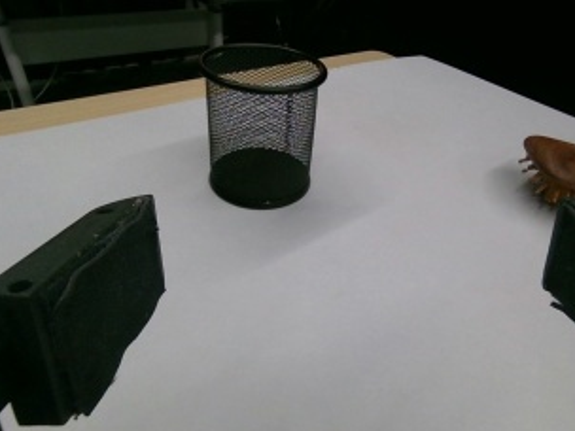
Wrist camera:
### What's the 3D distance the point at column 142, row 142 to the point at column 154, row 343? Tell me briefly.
approx 22 cm

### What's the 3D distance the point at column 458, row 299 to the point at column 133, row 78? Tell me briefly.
approx 207 cm

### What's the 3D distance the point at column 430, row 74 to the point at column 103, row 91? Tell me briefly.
approx 168 cm

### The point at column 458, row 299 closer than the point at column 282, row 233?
Yes.

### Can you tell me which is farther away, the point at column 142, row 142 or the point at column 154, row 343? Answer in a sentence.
The point at column 142, row 142 is farther.

